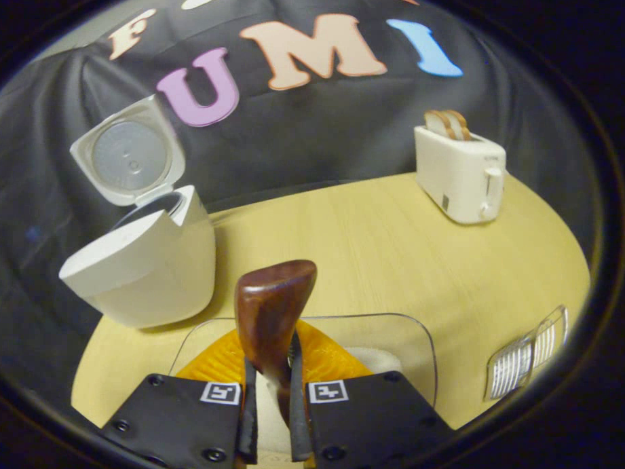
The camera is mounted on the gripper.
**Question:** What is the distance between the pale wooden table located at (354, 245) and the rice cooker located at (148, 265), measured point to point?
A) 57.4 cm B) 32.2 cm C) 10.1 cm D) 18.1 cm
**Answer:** B

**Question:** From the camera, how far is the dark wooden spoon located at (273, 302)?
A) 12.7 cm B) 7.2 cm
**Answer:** B

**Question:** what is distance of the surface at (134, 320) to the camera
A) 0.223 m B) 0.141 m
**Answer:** A

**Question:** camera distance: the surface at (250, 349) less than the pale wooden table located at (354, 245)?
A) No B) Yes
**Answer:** B

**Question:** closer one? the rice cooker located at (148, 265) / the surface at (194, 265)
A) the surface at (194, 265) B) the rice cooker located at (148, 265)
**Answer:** B

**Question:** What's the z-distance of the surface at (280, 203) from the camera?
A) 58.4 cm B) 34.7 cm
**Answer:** A

